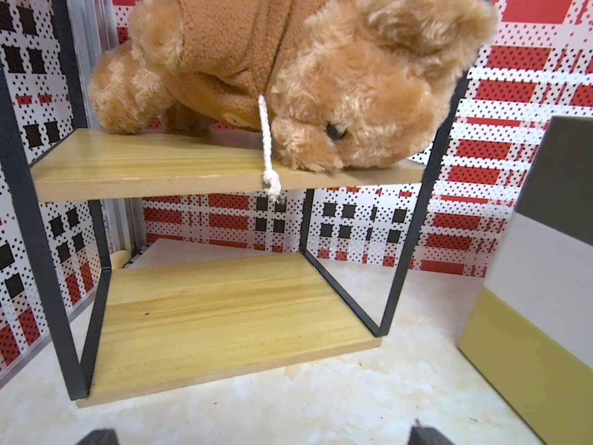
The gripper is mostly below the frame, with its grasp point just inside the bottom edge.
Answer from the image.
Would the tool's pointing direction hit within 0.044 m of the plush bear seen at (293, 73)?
No.

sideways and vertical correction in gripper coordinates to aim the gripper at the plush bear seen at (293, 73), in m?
right by 0.020 / up by 0.100

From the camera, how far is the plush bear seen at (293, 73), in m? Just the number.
0.195

